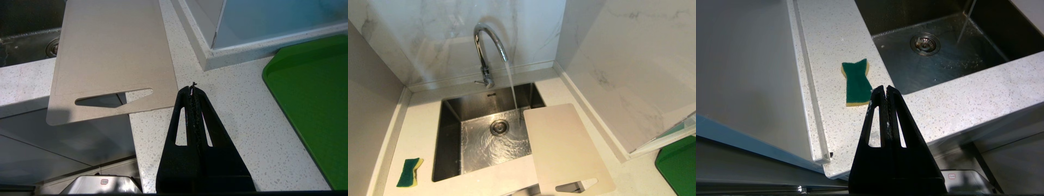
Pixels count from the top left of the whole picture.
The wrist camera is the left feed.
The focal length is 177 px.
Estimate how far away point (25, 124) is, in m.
0.425
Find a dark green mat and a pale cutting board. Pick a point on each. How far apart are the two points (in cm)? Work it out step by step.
Dark green mat: at (312, 95), depth ≈ 35.8 cm
Pale cutting board: at (112, 56), depth ≈ 39.3 cm
Difference across the image ≈ 43.1 cm
Depth difference = 39.3 - 35.8 = 3.5 cm
Distance = √(difference across the image² + depth difference²) = √(43.1² + 3.5²) = 43.2 cm
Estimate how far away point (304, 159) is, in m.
0.294
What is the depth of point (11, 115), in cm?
37.5
